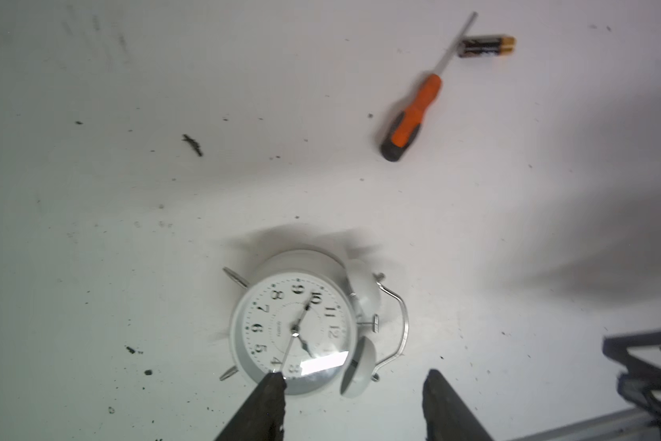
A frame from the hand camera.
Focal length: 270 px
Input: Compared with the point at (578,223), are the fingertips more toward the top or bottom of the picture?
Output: The fingertips are nearer the bottom of the picture than the point at (578,223).
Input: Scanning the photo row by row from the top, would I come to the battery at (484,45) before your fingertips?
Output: Yes.
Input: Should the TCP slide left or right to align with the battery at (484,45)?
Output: Right, judging by the image.
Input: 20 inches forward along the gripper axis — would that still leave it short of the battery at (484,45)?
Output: No.
